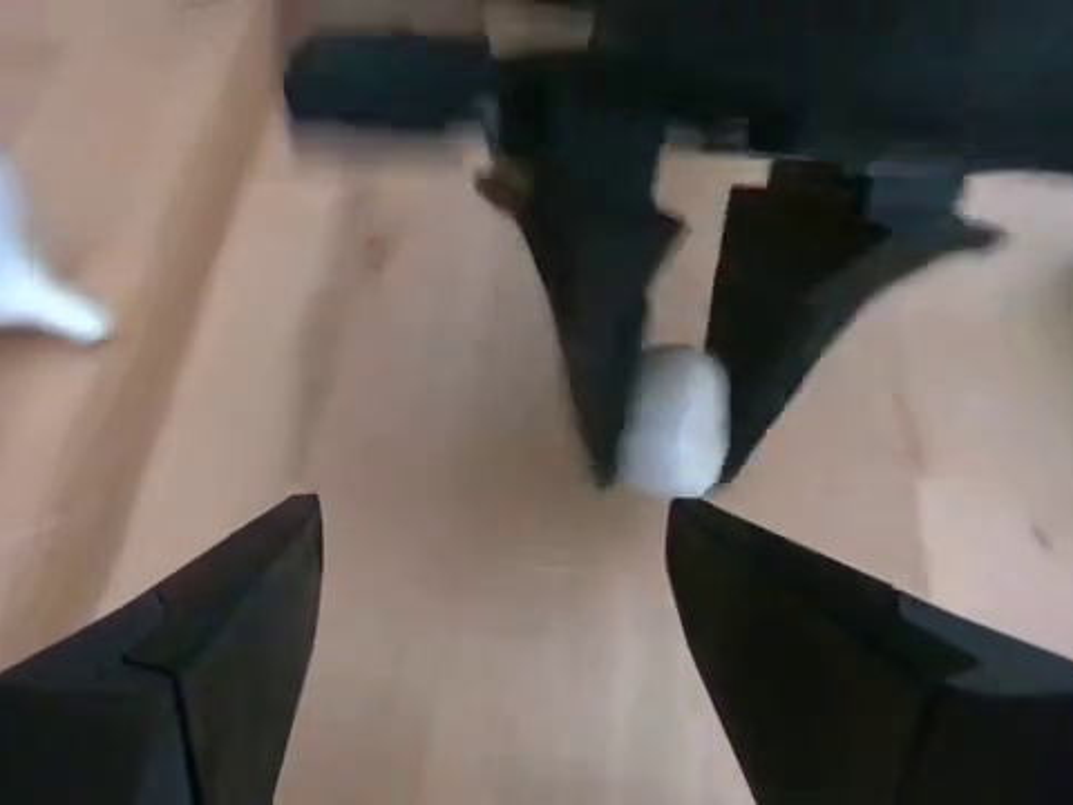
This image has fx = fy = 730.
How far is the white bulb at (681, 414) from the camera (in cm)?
16.9
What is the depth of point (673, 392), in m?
0.166
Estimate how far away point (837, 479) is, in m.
0.226
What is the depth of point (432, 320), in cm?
24.7
